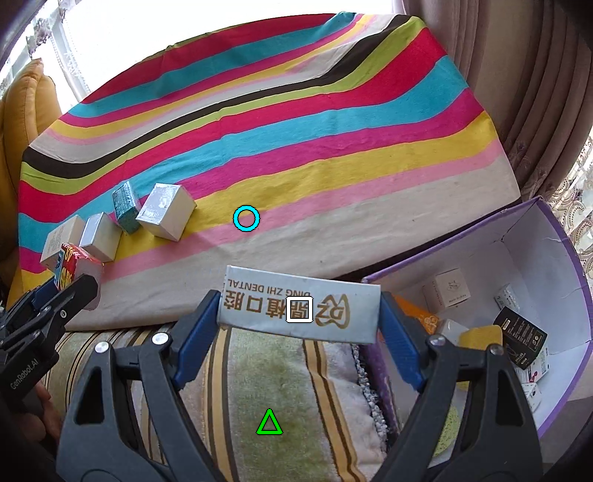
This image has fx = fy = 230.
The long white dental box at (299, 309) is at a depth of 97 mm.
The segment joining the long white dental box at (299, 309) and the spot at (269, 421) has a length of 70 mm.
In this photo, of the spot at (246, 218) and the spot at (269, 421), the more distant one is the spot at (246, 218).
